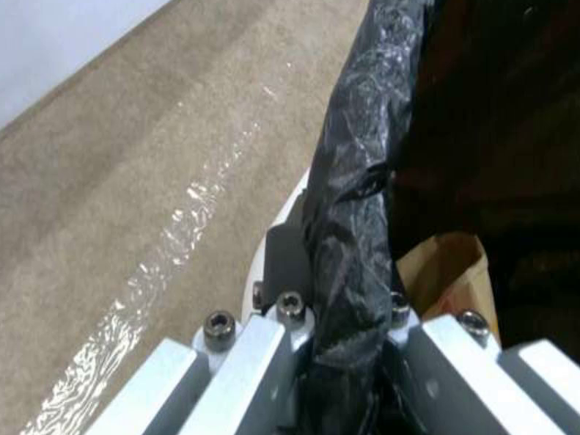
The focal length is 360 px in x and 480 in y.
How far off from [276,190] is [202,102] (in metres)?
0.18

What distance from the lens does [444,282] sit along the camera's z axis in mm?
257

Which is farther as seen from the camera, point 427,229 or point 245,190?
point 245,190

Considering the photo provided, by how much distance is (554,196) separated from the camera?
209mm

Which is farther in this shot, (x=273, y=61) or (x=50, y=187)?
(x=273, y=61)

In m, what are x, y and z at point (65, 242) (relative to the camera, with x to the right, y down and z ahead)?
(-0.287, 0.024, 0.453)

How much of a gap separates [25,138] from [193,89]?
25.2 cm

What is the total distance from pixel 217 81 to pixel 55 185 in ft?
0.95

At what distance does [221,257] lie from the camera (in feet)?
1.64

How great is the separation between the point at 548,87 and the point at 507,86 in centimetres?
1.9

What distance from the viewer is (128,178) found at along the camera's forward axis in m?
0.52

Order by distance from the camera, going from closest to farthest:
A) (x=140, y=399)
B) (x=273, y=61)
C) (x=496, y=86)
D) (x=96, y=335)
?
1. (x=140, y=399)
2. (x=496, y=86)
3. (x=96, y=335)
4. (x=273, y=61)

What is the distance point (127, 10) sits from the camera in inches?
23.27

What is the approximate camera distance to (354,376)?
0.287ft

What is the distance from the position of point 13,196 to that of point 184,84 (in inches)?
11.10

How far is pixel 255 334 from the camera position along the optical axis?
0.276 ft

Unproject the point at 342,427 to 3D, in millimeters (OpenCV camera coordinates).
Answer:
(13, 39, 89)

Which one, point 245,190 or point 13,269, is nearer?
point 13,269

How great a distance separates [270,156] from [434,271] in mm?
382

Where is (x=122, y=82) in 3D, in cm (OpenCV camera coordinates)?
(-27.5, -16.6, 58.5)

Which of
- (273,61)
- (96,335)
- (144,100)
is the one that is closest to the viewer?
(96,335)

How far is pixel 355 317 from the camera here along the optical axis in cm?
9.0

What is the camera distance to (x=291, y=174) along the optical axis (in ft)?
1.96
